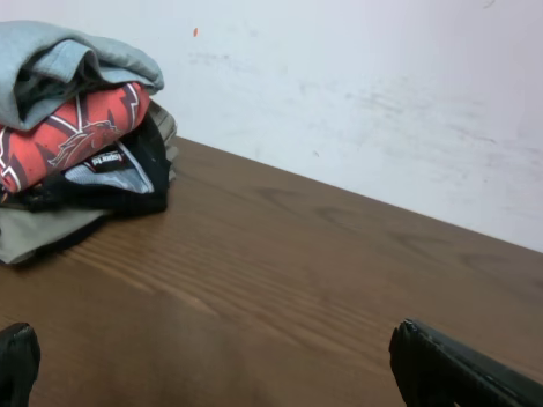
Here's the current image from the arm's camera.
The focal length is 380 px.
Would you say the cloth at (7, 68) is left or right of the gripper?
left
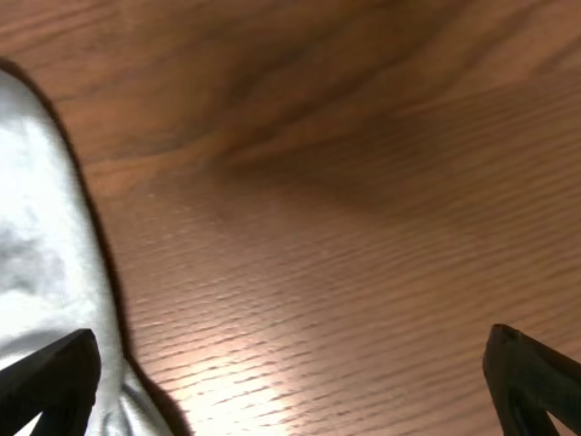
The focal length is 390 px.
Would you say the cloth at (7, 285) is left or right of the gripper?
left
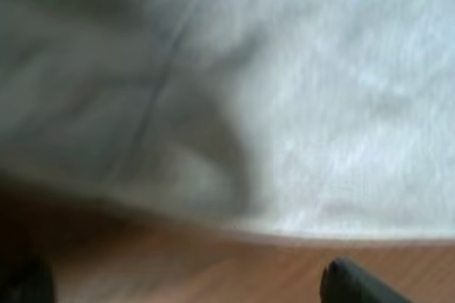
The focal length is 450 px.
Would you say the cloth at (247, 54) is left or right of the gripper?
right
